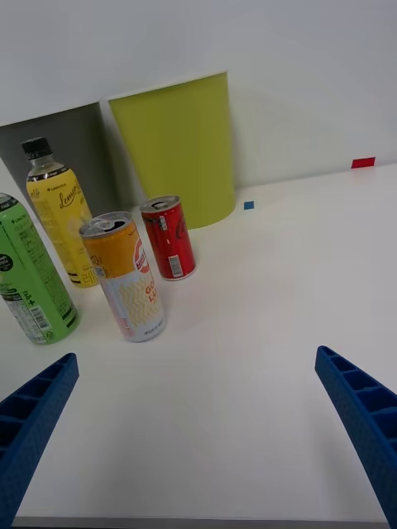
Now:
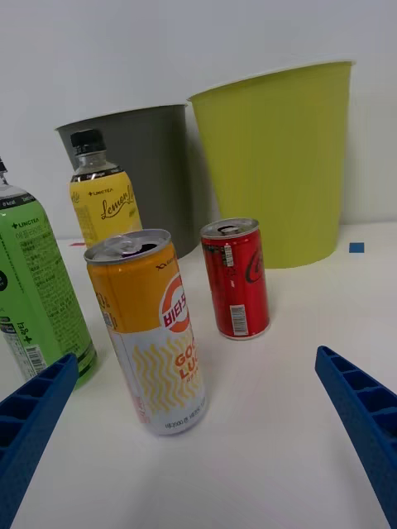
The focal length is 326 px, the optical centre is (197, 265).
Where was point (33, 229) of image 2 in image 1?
[24, 222]
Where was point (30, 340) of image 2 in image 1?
[33, 302]
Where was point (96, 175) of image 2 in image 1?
[50, 175]
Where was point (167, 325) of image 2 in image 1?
[138, 268]
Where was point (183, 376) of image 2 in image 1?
[151, 300]
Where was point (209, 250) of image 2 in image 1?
[149, 221]
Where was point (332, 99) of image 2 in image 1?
[216, 100]
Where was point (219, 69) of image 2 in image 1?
[123, 66]
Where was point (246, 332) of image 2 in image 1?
[181, 274]
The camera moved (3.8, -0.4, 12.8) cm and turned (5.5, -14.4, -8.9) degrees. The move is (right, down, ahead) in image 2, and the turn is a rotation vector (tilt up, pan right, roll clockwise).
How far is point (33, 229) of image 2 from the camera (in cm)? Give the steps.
Same point in image 1: (24, 222)
Lens distortion: small
Corrected for the turn = (24, 222) rotated by (-5.5, 14.4, 8.9) degrees = (125, 238)
Shift in x = 125 − 33 = 92 px
Pixels from centre = 125 − 197 = -72 px
Depth = (focal length × move right − pixels from centre × move ahead) ÷ shift = (326 × 3.8 − (-72) × 12.8) ÷ 92 = (1238.8 − (-921.6)) ÷ 92 = 2160.4 ÷ 92 = 23.5 cm
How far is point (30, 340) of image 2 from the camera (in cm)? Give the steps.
Same point in image 1: (33, 302)
Lens distortion: small
Corrected for the turn = (33, 302) rotated by (-5.5, 14.4, 8.9) degrees = (119, 311)
Shift in x = 119 − 30 = 89 px
Pixels from centre = 119 − 197 = -78 px
Depth = (focal length × move right − pixels from centre × move ahead) ÷ shift = (326 × 3.8 − (-78) × 12.8) ÷ 89 = (1238.8 − (-998.4)) ÷ 89 = 2237.2 ÷ 89 = 25.1 cm
